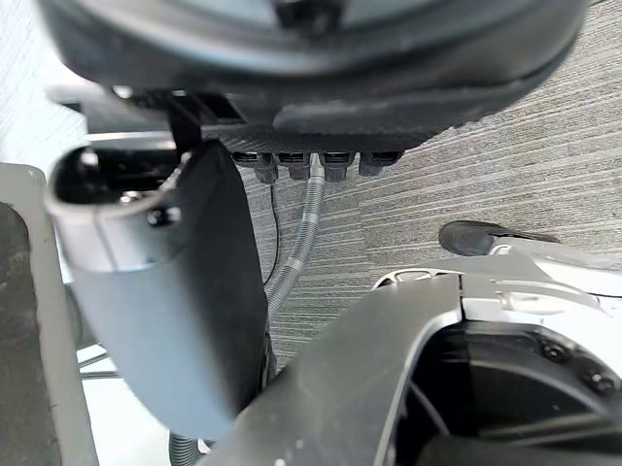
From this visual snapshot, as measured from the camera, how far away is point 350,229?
0.71 meters

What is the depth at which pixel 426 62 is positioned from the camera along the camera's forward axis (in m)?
0.04

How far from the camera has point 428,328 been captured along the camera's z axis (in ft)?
0.24

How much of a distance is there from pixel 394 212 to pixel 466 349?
0.59m

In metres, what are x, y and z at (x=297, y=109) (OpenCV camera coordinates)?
(-0.003, -0.023, 0.054)

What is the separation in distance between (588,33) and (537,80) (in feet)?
2.05

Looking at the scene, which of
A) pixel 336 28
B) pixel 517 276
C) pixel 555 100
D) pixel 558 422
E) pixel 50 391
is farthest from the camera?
pixel 555 100

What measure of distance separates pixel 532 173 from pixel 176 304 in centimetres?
61.4

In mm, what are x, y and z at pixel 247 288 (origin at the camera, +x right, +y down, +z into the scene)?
(-15, 12, 67)

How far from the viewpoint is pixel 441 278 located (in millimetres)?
95

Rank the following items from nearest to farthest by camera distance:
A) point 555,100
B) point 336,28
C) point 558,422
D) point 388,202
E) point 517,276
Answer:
1. point 336,28
2. point 558,422
3. point 517,276
4. point 555,100
5. point 388,202

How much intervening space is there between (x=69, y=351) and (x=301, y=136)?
0.27 meters

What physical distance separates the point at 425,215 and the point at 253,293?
594 millimetres

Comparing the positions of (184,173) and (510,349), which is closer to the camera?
(184,173)

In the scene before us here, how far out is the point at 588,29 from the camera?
442mm

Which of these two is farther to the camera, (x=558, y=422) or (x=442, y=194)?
(x=442, y=194)

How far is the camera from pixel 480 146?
1.771ft

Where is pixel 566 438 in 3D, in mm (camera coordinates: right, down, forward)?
(54, 43, 62)

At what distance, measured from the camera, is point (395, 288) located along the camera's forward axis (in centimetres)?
9.4

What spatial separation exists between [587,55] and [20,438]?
0.80 meters

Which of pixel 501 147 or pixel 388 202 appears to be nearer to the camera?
pixel 501 147

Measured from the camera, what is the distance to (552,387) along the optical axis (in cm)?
6.7

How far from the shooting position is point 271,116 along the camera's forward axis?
0.06m
